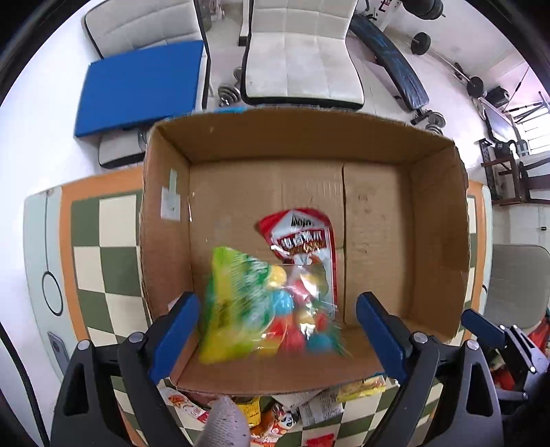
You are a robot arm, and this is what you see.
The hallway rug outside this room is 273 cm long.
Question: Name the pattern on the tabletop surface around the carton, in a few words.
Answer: Green and white checkered

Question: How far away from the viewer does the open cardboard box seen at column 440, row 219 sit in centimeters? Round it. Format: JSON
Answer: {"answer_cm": 22}

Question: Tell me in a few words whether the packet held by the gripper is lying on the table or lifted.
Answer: Lifted, over the box

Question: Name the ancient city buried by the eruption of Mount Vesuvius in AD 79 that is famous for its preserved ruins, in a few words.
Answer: Pompeii

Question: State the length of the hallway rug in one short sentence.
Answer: The hallway rug is 273 cm long.

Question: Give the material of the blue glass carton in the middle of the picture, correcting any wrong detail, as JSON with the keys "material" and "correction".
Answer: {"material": "cardboard", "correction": "The carton is brown cardboard, not blue glass."}

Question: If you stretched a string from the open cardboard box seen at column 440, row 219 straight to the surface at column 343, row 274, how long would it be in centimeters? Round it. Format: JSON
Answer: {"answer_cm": 16}

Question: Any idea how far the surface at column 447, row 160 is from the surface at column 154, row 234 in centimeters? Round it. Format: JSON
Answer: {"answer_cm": 34}

